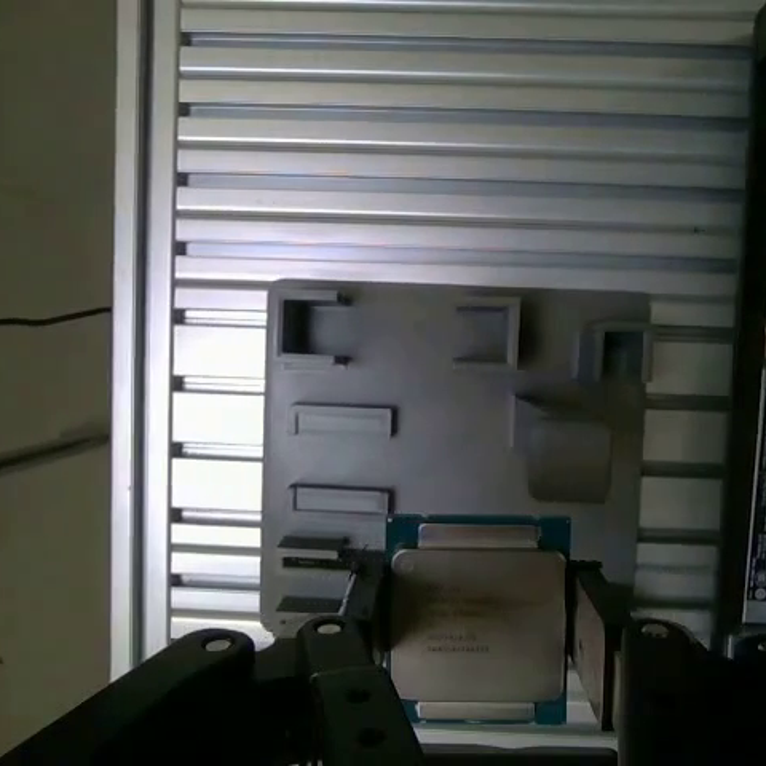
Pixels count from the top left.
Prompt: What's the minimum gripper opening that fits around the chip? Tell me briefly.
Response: I'd put it at 43 mm.

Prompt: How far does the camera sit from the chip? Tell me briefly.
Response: 154 mm from the camera.

